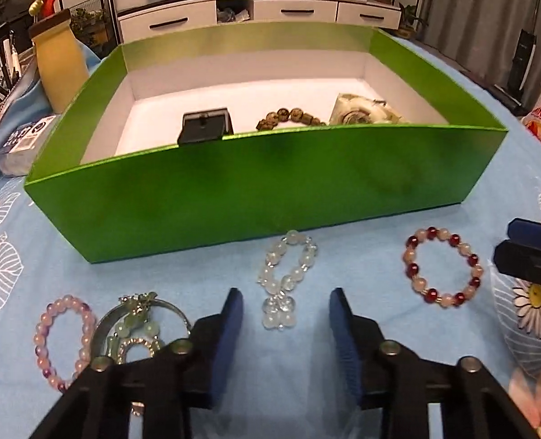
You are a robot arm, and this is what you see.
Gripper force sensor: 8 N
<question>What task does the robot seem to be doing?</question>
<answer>It seems to be picking up bracelets from the table, probably to put them in the box.</answer>
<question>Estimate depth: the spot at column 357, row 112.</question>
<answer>around 0.183 m</answer>
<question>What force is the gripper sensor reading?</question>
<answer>The gripper force sensor reads 8 N.</answer>
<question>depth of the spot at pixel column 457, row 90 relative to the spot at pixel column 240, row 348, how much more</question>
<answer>around 0.035 m</answer>
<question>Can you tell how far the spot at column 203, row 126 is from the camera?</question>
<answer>around 0.106 m</answer>
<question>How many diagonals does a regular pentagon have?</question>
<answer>A regular pentagon has five diagonals.</answer>
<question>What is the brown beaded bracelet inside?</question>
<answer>It is inside the green box with the white interior.</answer>
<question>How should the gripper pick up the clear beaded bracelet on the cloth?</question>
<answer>It should close gently on the beads and lift slowly, so the string doesn't snap or slip.</answer>
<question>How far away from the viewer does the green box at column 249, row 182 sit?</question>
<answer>around 0.123 m</answer>
